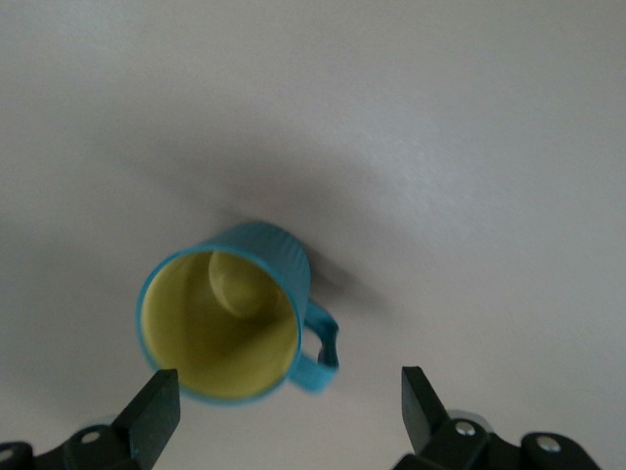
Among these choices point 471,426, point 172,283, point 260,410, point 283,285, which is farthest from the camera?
point 260,410

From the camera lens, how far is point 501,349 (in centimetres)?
27.5

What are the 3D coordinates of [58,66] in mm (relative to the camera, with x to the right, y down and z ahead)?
(-176, -117, 257)

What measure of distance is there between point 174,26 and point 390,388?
0.30 meters

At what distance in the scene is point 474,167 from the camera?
0.25m

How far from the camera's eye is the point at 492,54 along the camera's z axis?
0.24 metres

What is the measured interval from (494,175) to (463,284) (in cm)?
7.8

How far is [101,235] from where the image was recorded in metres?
0.28

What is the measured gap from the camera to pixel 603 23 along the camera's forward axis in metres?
0.23

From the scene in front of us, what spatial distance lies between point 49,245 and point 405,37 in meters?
0.29

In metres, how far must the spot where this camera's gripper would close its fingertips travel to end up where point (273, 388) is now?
0.04

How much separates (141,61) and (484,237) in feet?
0.86

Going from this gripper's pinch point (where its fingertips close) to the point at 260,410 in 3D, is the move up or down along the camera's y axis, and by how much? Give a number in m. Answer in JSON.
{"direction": "down", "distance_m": 0.077}

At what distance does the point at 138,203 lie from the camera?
0.27 meters

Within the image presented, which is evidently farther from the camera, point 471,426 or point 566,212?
point 566,212

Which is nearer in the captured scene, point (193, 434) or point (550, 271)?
point (550, 271)

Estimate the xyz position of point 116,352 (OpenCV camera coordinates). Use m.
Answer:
(-0.156, 0.091, 0.295)

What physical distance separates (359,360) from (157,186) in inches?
7.66

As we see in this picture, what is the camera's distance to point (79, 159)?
0.27 m

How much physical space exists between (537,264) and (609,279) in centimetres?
5.1

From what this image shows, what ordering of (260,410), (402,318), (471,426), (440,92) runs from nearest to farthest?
1. (471,426)
2. (440,92)
3. (402,318)
4. (260,410)

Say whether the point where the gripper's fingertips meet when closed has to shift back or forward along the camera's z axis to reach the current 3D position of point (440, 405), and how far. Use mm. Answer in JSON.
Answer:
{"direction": "back", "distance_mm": 46}

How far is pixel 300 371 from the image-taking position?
0.767 feet

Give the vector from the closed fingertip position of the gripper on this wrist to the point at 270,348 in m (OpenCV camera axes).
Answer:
(-0.018, 0.011, 0.075)

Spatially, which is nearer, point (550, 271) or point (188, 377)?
point (188, 377)

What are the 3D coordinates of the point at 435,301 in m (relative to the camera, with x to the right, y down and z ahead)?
(0.086, 0.046, 0.271)

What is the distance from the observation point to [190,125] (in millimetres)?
259
